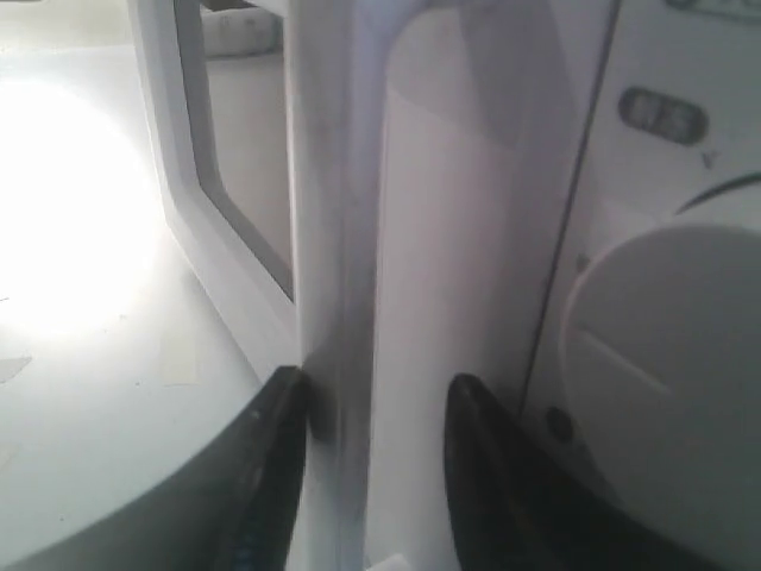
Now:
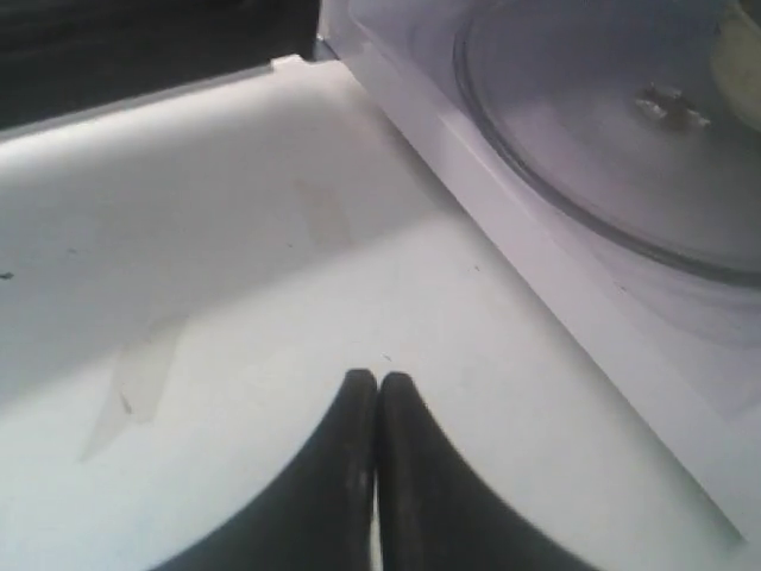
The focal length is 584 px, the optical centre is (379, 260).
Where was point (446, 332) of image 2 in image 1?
hidden
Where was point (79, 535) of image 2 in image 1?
out of view
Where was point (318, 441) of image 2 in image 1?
on the gripper
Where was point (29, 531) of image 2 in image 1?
out of view
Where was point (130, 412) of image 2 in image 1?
out of view
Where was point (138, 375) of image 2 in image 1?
out of view
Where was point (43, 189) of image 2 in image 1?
out of view
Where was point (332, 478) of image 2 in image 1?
on the gripper
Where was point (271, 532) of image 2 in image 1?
on the gripper
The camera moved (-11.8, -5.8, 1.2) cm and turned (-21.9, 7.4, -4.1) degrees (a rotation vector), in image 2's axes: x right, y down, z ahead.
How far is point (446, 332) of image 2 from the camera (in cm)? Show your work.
Same point in image 1: hidden, so can't triangulate
Depth ≈ 28.2 cm
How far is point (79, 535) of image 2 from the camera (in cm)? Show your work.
Same point in image 1: out of view, so can't triangulate
Depth ≈ 20.2 cm
